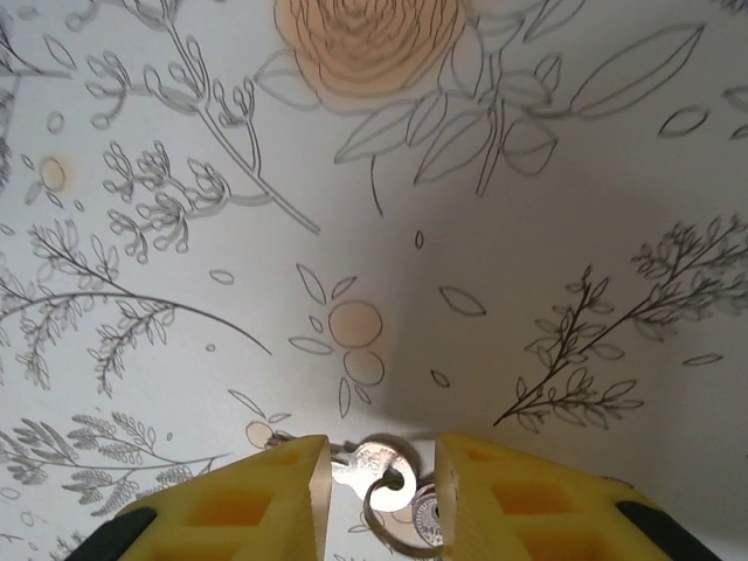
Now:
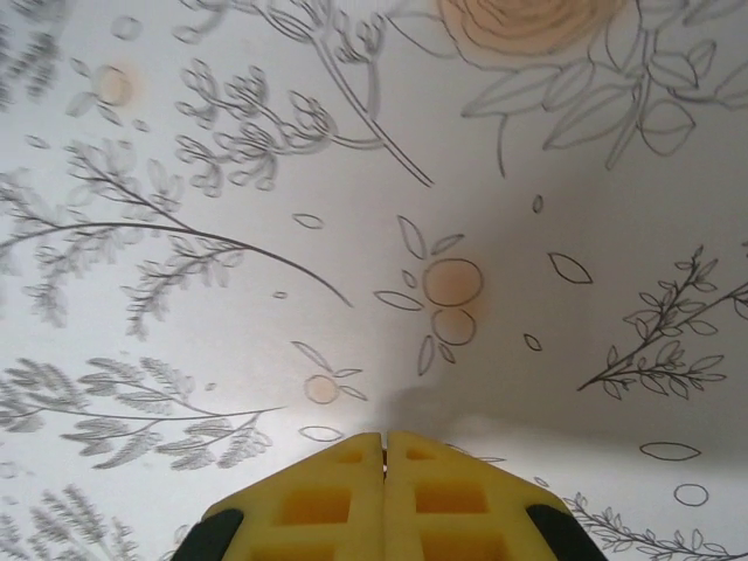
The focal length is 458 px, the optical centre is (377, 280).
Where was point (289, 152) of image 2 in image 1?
[196, 215]
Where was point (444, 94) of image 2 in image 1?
[315, 143]
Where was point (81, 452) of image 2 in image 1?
[79, 501]
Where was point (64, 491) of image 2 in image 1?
[72, 537]
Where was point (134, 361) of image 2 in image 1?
[107, 416]
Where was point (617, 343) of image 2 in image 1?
[523, 373]
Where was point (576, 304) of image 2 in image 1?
[475, 337]
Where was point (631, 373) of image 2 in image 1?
[544, 404]
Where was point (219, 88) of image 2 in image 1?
[132, 164]
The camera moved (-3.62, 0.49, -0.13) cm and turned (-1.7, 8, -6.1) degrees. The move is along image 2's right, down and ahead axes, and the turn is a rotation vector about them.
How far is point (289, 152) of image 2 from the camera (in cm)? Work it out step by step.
In image 1: (196, 215)
Lens distortion: small
Without the rotation = (196, 215) rotated by (1.7, -8, 6.1) degrees = (126, 172)
Shift in x = 126 - 289 = -163 px
Pixels from centre = 126 - 377 = -251 px
Depth = (focal length · move right - pixels from centre · move ahead) / shift = (458 · (-3.62) - (-251) · (-0.13)) / (-163) = (-1657.96 - 32.63) / (-163) = -1690.59 / (-163) = 10.4 cm
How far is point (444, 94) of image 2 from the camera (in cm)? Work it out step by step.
In image 1: (315, 143)
Lens distortion: small
Without the rotation = (315, 143) rotated by (1.7, -8, 6.1) degrees = (264, 115)
Shift in x = 264 - 444 = -180 px
Pixels from centre = 264 - 377 = -113 px
Depth = (focal length · move right - pixels from centre · move ahead) / shift = (458 · (-3.62) - (-113) · (-0.13)) / (-180) = (-1657.96 - 14.69) / (-180) = -1672.65 / (-180) = 9.3 cm
